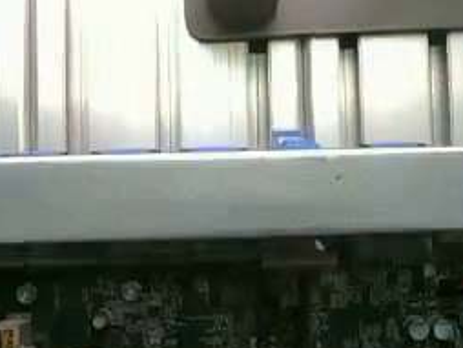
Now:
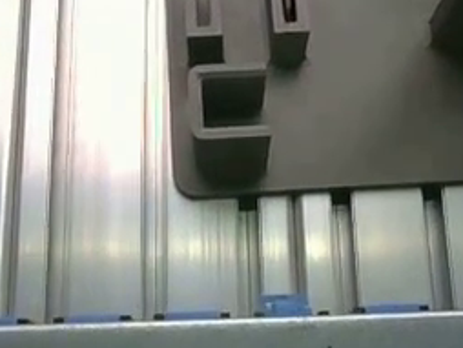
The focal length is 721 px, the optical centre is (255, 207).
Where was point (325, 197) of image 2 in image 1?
[333, 42]
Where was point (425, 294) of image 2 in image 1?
[425, 133]
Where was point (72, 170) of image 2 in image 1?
[86, 13]
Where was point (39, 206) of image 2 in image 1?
[55, 49]
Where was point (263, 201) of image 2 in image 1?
[273, 44]
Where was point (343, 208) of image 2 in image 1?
[350, 52]
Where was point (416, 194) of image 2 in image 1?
[422, 39]
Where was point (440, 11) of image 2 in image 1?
out of view
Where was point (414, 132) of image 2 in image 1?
out of view
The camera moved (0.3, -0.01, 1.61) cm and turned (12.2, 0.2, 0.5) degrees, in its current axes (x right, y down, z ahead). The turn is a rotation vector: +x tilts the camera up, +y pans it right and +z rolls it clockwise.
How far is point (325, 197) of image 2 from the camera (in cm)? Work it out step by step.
Match in image 1: (333, 42)
Lens distortion: small
Corrected for the turn = (333, 42) rotated by (-12.2, -0.2, -0.5) degrees = (328, 198)
Shift in x = 328 - 325 = 3 px, too small to triangulate
Depth: about 30.8 cm
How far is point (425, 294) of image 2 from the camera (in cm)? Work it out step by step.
Match in image 1: (425, 133)
Lens distortion: small
Corrected for the turn = (425, 133) rotated by (-12.2, -0.2, -0.5) degrees = (422, 286)
Shift in y = 286 - 294 = -8 px, too small to triangulate
Depth: about 29.8 cm
